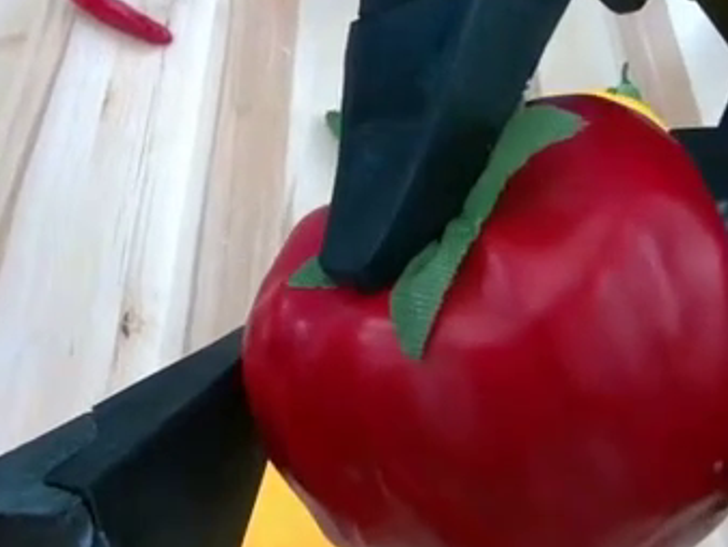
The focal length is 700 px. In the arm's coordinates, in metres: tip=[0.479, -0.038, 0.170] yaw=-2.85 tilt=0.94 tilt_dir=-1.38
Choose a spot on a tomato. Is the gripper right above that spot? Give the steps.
Tomato: at (511, 360)
Going straight down, the gripper lands at: (497, 359)
Error right in the picture ≈ -0.008 m
Error up in the picture ≈ -0.017 m
Picture right, in the arm's axes = (cos(yaw), sin(yaw)) = (cos(-2.85), sin(-2.85)) = (-0.958, -0.287)
Picture up, in the arm's axes = (-sin(yaw), cos(yaw)) = (0.287, -0.958)
Move = error right × picture right + error up × picture up = -0.008 × (-0.958, -0.287) + (-0.017) × (0.287, -0.958) = (0.003, 0.019) m
Goal = tip + move = (0.479, -0.038) + (0.003, 0.019) = (0.482, -0.019) m
Length of the move = √(0.003² + 0.019²) = 0.019 m
Lined up (within 0.02 m)? 0.019 < 0.02, so yes
